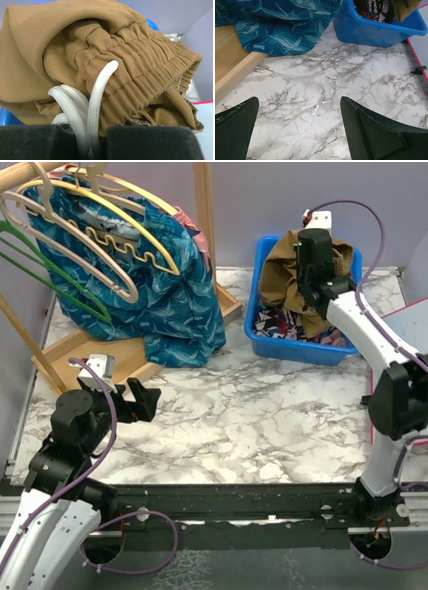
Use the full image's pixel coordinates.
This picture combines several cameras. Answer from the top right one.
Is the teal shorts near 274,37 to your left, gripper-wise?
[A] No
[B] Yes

[B]

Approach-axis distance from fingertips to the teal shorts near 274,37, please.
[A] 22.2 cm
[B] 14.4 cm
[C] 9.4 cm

[A]

